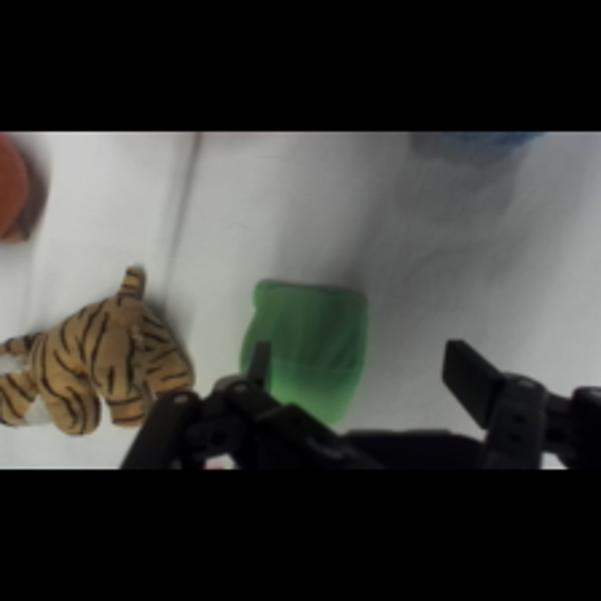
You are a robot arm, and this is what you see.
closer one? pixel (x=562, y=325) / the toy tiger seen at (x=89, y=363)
the toy tiger seen at (x=89, y=363)

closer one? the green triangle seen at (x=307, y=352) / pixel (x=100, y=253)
the green triangle seen at (x=307, y=352)

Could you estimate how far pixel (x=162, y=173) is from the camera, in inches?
about 9.2 in

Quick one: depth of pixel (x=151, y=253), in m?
about 0.244 m

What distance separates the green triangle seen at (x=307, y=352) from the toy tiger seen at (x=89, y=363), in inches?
about 5.1 in

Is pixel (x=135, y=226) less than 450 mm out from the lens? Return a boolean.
true

